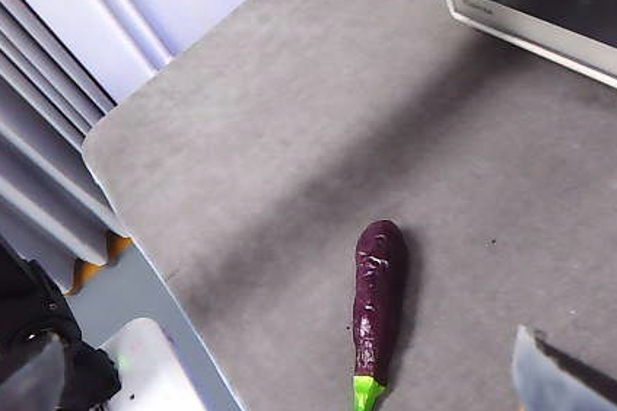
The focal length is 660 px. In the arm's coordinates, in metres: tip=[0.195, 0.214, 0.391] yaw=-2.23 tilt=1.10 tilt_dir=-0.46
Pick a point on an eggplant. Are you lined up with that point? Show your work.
Eggplant: pixel (377, 305)
Where the gripper would land if lowered vertically: below the picture
Gap right in the picture ≈ -0.057 m
Gap up in the picture ≈ 0.232 m
Picture right, in the arm's axes = (cos(yaw), sin(yaw)) = (cos(-2.23), sin(-2.23)) = (-0.612, -0.790)
Picture up, in the arm's axes = (-sin(yaw), cos(yaw)) = (0.790, -0.612)
Move = gap right * picture right + gap up * picture up = -0.057 * (-0.612, -0.790) + 0.232 * (0.790, -0.612) = (0.218, -0.097) m
New position = tip + move = (0.195, 0.214) + (0.218, -0.097) = (0.413, 0.117) m
Distance to move = sqrt(0.218^2 + (-0.097)^2) = 0.239 m
Lined up (within 0.02 m)? 0.239 >= 0.02, so no
